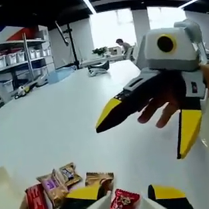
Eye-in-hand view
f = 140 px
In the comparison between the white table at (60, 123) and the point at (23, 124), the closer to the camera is the white table at (60, 123).
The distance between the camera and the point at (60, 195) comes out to one hundred forty-five millimetres.
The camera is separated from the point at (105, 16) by four thousand six hundred eighty-four millimetres.
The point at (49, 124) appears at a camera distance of three hundred ninety-two millimetres.
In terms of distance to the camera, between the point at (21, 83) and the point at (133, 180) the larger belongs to the point at (21, 83).
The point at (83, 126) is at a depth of three hundred thirty-three millimetres.
